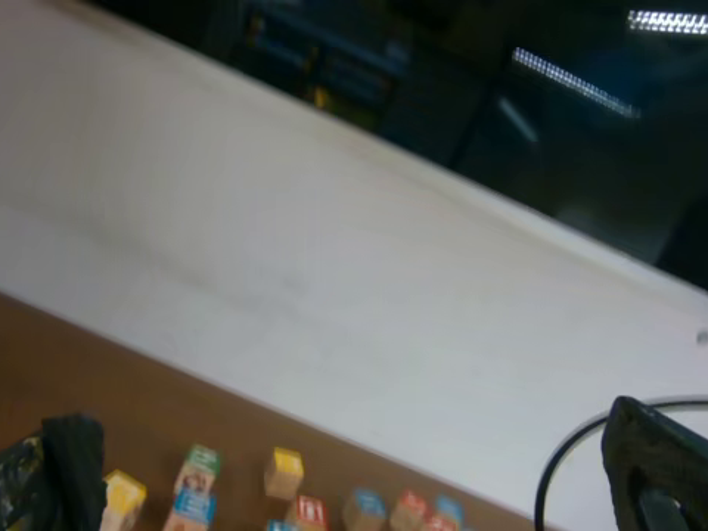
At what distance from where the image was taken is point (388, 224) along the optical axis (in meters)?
0.622

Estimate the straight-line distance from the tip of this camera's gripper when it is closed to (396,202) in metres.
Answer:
0.539

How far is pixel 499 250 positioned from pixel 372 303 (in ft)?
0.589

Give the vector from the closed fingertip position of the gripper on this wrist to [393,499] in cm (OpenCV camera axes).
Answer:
(5.1, 24.9, 48.3)

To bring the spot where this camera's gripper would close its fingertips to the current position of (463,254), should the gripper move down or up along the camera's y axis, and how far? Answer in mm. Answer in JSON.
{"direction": "up", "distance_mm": 48}

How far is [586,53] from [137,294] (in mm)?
684

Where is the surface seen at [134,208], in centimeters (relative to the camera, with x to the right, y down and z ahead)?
(-28.2, -7.3, 60.5)

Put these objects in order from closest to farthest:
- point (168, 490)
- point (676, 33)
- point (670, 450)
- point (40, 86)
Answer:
point (670, 450)
point (168, 490)
point (40, 86)
point (676, 33)

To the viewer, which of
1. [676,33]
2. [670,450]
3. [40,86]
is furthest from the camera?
[676,33]

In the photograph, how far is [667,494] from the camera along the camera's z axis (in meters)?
0.075

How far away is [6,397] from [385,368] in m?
0.426

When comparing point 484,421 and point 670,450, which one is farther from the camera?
point 484,421

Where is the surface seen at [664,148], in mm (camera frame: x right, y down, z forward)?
(433, -164, 677)

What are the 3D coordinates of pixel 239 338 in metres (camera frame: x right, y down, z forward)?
(-0.153, 0.097, 0.635)

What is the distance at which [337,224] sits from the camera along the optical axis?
61.9cm

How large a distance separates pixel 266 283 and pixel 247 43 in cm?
32.0

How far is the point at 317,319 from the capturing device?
25.01 inches

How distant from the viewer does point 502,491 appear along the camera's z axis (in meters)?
0.682

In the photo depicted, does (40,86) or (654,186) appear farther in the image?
(654,186)

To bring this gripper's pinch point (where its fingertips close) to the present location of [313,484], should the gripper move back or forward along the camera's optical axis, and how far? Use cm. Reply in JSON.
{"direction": "forward", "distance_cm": 43.9}

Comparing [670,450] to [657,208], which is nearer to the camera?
[670,450]

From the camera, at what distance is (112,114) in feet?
1.935

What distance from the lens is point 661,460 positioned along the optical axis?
0.076 metres

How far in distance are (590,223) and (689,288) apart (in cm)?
15.1

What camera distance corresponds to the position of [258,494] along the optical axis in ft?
1.556

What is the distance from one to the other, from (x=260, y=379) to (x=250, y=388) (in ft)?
0.063

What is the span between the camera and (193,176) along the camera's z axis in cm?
60.4
